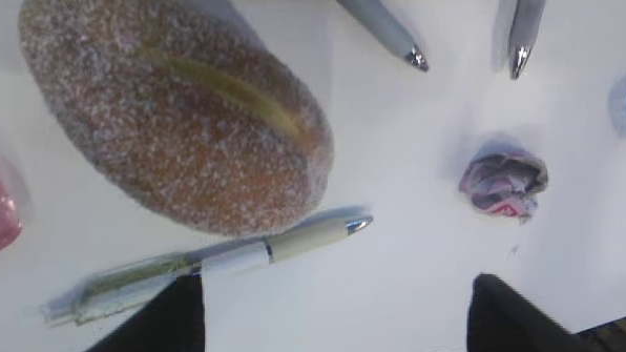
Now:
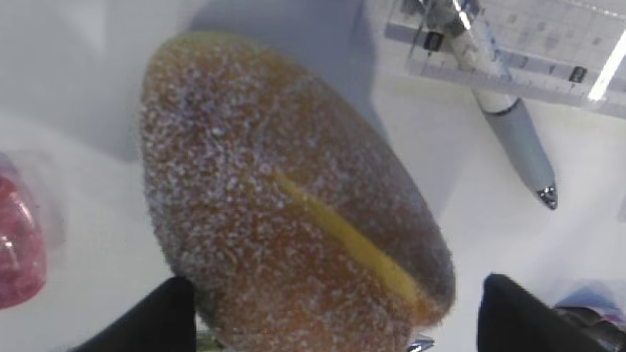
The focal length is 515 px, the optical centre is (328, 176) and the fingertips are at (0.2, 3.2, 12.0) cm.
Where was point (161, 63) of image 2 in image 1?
[27, 6]
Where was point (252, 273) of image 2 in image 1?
[150, 126]
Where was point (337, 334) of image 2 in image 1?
[238, 159]
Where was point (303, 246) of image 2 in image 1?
[178, 92]
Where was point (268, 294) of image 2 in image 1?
[168, 139]
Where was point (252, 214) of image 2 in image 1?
[131, 81]
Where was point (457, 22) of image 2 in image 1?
out of view
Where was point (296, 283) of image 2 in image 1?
[185, 122]
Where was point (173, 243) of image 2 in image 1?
[83, 130]
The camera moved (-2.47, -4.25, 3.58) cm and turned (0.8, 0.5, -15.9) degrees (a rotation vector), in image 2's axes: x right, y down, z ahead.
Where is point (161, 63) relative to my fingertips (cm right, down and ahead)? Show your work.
In image 1: (27, 6)
Lens distortion: small
Without the rotation = (27, 6) rotated by (-0.8, -0.5, 15.9) degrees = (80, -63)
Shift in y = -63 - 63 = -126 px
Pixels from centre = -63 - 176 = -239 px
Depth = (focal length * move down - pixels from centre * move ahead) / shift = (515 * (-4.25) - (-239) * 3.58) / (-126) = (-2188.75 - (-855.62)) / (-126) = -1333.13 / (-126) = 10.6 cm
Right of the camera = (x - centre x) * depth / focal length = (161 - 328) * 10.6 / 515 = -3.4 cm
Down from the camera = (y - centre y) * depth / focal length = (63 - 176) * 10.6 / 515 = -2.3 cm
From the fingertips = (right, down, depth) - fingertips = (-3.4, -2.3, 10.6) - (0.2, 3.2, 12.0) = (-3.6, -5.5, -1.4) cm
Between the fingers? no
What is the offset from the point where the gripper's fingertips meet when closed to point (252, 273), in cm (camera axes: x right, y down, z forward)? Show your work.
In image 1: (150, 126)
Lens distortion: small
Without the rotation = (150, 126) rotated by (-0.8, -0.5, 15.9) degrees = (165, 86)
Shift in y = 86 - 273 = -187 px
Pixels from centre = 86 - 176 = -90 px
Depth = (focal length * move down - pixels from centre * move ahead) / shift = (515 * (-4.25) - (-90) * 3.58) / (-187) = (-2188.75 - (-322.2)) / (-187) = -1866.55 / (-187) = 10.0 cm
Right of the camera = (x - centre x) * depth / focal length = (252 - 328) * 10.0 / 515 = -1.5 cm
Down from the camera = (y - centre y) * depth / focal length = (273 - 176) * 10.0 / 515 = 1.9 cm
From the fingertips = (right, down, depth) - fingertips = (-1.5, 1.9, 10.0) - (0.2, 3.2, 12.0) = (-1.7, -1.3, -2.0) cm
Between the fingers? no
